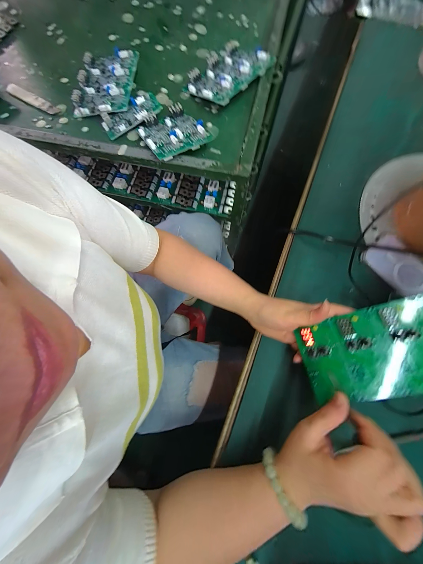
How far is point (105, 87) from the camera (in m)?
0.366
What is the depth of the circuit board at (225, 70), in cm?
37.5
